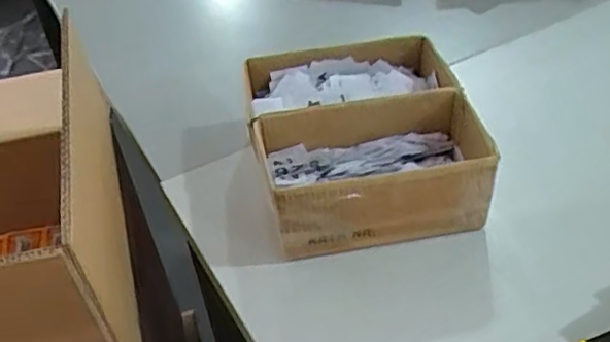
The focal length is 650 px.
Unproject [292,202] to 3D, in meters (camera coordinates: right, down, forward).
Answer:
(-0.009, 0.022, 0.453)

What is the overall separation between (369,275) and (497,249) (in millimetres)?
99

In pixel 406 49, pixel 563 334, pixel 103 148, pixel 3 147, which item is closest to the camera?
pixel 563 334

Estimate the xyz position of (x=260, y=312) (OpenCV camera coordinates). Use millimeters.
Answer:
(-32, 102, 472)

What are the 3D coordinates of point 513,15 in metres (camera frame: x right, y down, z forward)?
(0.233, -0.173, 0.729)

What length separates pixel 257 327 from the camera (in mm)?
466

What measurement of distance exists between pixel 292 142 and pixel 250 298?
0.416 feet

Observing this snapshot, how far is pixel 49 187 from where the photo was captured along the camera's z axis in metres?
0.654

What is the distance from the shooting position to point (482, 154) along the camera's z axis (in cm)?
46.6

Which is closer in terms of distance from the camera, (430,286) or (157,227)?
(430,286)

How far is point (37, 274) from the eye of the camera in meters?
0.384

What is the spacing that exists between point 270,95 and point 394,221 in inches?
6.19

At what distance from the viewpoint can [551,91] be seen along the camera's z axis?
62.4 cm

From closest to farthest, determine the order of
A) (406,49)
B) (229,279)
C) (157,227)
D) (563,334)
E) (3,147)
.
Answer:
1. (563,334)
2. (229,279)
3. (406,49)
4. (3,147)
5. (157,227)

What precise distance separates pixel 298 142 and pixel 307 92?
0.215ft

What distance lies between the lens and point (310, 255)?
0.491 metres

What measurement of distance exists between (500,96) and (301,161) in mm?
215

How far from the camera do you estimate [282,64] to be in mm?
569

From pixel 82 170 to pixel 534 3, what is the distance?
543mm

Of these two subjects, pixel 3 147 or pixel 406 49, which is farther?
pixel 3 147

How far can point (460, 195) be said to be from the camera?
18.51 inches

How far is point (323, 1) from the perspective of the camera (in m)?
0.759

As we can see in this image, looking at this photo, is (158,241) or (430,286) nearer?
(430,286)
